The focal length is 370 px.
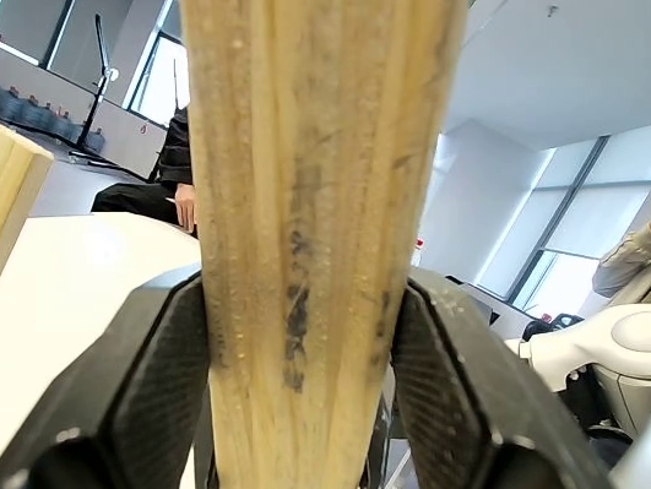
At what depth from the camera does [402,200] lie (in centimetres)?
6.9

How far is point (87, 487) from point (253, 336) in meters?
0.04

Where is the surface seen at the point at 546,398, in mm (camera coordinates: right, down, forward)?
(35, 25, 60)

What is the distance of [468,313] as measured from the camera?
0.07 meters

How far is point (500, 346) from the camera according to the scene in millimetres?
64

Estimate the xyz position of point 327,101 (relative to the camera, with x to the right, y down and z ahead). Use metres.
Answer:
(0.000, -0.024, 0.063)

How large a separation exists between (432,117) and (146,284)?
0.205 ft

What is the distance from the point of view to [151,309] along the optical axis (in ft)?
0.22

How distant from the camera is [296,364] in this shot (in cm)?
8.0

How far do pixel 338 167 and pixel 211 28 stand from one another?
3.1 cm

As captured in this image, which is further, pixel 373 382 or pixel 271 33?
pixel 373 382

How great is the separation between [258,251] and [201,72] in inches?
1.29

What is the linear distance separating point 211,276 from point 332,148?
3.5 centimetres

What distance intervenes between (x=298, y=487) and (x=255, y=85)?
0.10m

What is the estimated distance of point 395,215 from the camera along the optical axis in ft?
0.23

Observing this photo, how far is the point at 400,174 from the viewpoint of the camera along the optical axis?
0.221 ft

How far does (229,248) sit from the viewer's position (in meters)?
0.07

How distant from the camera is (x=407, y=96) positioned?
64mm

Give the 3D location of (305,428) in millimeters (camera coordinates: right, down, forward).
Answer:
(-5, 44, 88)
